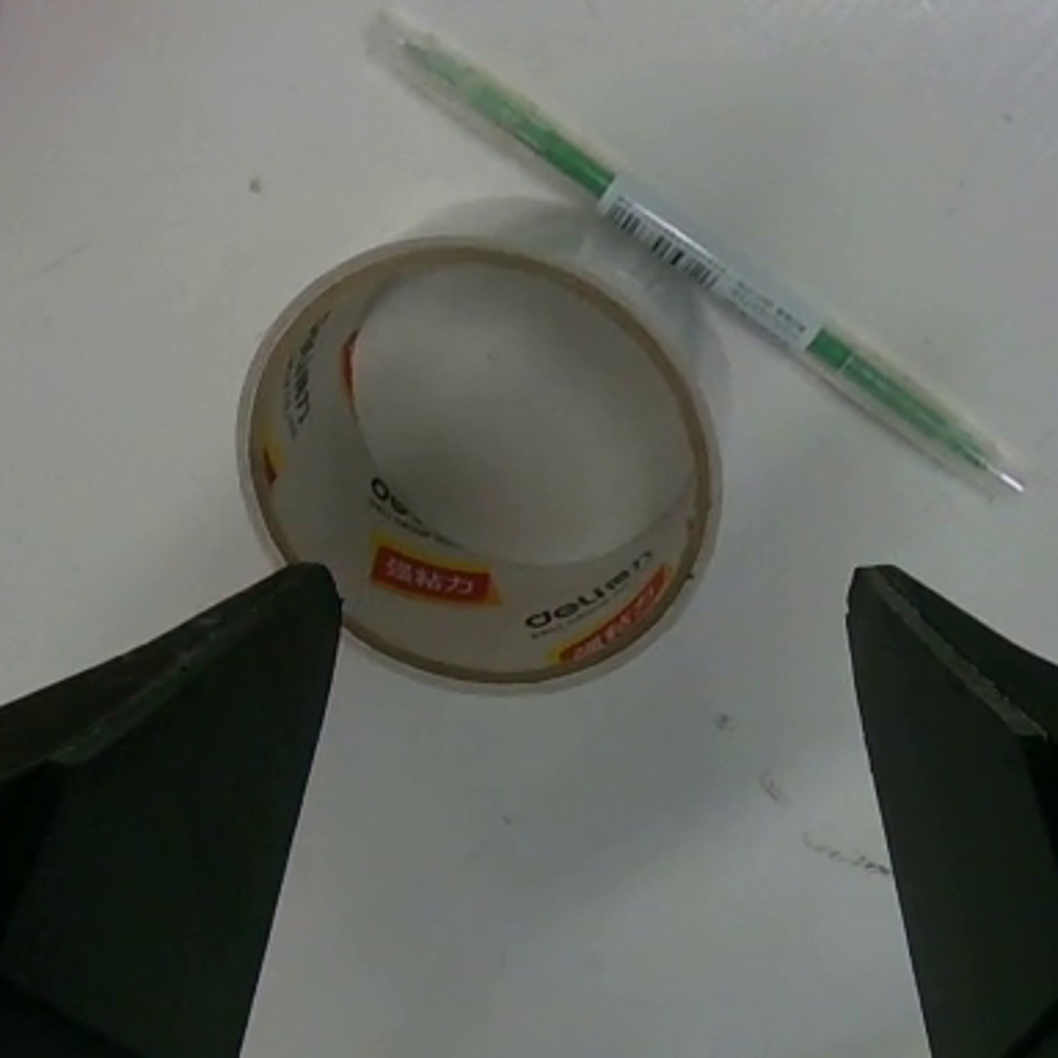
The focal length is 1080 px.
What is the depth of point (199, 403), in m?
0.232
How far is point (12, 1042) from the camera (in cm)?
7.5
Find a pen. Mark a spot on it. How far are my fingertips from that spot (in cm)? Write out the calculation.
Where the fingertips would meet: pixel (587, 590), depth ≈ 14.9 cm
Pen: pixel (783, 318), depth ≈ 21.1 cm
Ahead = object depth - fingertip depth = 21.1 - 14.9 = 6.2 cm
Right of the fingertips ≈ 3.6 cm
Down from the fingertips ≈ -4.6 cm
Distance = √(ahead² + right² + down²) = √(6.2² + 3.6² + (-4.6)²) = 8.5 cm
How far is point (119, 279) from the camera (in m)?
0.223
